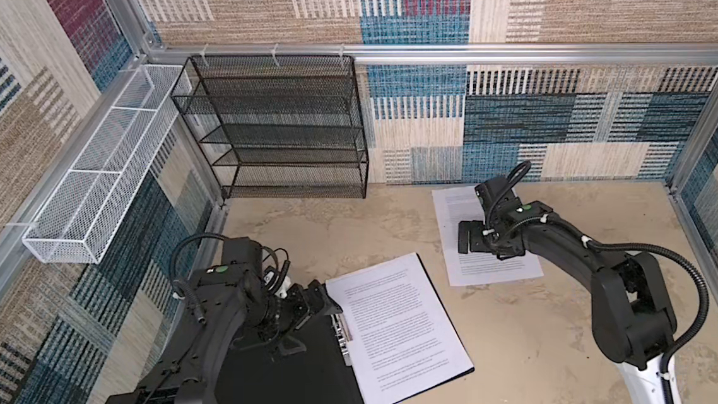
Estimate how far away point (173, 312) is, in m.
1.06
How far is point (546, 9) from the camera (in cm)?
91.6
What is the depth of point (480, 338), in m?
0.96
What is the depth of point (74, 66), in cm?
78.0
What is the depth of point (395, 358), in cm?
93.6
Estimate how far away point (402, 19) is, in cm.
92.9
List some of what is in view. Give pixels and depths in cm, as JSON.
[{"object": "black wire shelf rack", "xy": [268, 126], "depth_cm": 112.3}]
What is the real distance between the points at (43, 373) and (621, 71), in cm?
117.9
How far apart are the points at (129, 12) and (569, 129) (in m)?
0.94
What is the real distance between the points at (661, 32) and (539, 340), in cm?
66.5
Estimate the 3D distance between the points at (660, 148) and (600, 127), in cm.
18.2
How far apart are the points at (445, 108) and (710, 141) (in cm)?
62.7
